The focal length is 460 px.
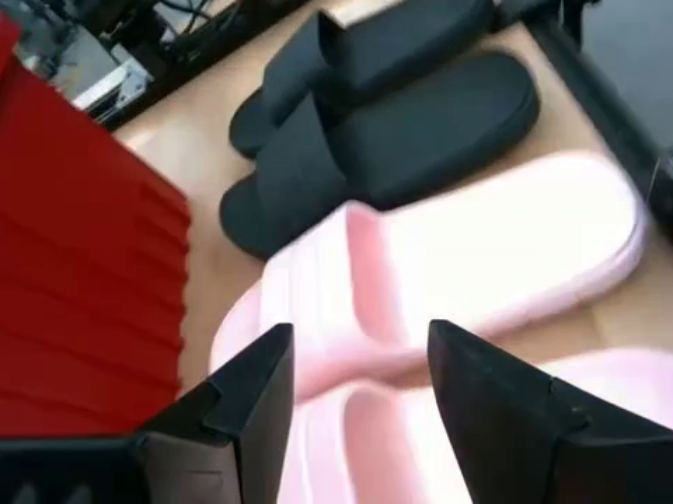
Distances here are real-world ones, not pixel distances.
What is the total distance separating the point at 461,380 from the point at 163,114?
1.815 ft

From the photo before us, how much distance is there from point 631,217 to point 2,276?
31.0 centimetres

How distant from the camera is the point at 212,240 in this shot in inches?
15.21

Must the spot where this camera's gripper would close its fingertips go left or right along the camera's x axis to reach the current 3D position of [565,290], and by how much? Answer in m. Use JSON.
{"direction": "right", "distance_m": 0.100}

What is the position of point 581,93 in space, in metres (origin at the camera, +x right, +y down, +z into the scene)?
(0.146, -0.095, 0.277)

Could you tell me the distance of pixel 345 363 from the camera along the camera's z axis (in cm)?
22.0

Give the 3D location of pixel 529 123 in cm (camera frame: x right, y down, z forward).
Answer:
(11.0, -7.4, 26.6)

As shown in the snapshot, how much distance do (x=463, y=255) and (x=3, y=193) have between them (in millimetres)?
258

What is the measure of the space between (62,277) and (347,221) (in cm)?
17.5

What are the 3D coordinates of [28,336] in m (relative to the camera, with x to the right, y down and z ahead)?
(-0.165, 0.045, 0.233)

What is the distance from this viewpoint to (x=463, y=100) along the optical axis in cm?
29.2

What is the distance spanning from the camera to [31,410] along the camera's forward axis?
0.723 feet

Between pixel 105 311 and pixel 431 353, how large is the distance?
25.0 centimetres

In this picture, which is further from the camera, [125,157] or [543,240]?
[125,157]

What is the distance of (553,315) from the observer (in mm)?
225

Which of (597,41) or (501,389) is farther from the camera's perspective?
(597,41)

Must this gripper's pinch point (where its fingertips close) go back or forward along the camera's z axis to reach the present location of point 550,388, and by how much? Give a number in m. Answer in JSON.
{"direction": "back", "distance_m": 0.039}

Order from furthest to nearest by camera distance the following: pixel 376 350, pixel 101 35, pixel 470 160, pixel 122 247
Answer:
pixel 101 35 > pixel 122 247 > pixel 470 160 > pixel 376 350

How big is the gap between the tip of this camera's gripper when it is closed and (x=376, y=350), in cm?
10.9

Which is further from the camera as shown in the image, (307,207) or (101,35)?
(101,35)

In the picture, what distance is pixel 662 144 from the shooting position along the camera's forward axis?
0.240 metres

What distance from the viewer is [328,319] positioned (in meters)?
0.224

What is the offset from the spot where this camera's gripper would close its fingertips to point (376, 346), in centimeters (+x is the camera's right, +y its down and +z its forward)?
(1.3, 2.4, 10.4)

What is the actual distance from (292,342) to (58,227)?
24.3 centimetres

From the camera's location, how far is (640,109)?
258 mm

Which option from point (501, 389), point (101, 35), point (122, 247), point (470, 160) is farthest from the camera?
point (101, 35)

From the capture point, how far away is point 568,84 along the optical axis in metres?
0.284
